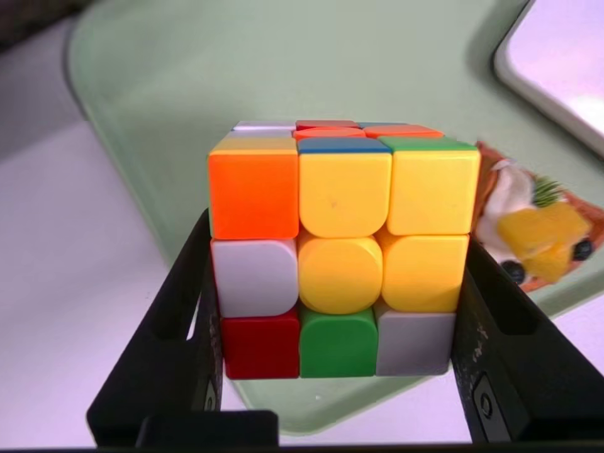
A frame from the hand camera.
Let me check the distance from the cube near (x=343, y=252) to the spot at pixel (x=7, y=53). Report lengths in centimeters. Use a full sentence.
distance from the cube near (x=343, y=252) to the spot at pixel (x=7, y=53) is roughly 23.0 centimetres
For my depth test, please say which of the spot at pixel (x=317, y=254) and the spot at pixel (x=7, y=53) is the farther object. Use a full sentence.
Of the pair the spot at pixel (x=317, y=254) and the spot at pixel (x=7, y=53), the one farther out is the spot at pixel (x=7, y=53).
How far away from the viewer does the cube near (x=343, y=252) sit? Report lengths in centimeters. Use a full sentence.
The distance from the camera to the cube near (x=343, y=252) is 9.9 centimetres.
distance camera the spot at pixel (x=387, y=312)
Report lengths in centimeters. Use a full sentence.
The estimated depth of the spot at pixel (x=387, y=312) from the camera is 10.6 centimetres.
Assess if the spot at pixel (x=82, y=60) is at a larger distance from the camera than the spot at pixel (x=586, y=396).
yes
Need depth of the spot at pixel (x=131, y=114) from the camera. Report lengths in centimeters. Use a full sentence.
The spot at pixel (x=131, y=114) is at a depth of 22.5 centimetres.
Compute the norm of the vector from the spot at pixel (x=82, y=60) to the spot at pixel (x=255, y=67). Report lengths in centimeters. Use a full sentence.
From the spot at pixel (x=82, y=60) to the spot at pixel (x=255, y=67) it is 9.4 centimetres.
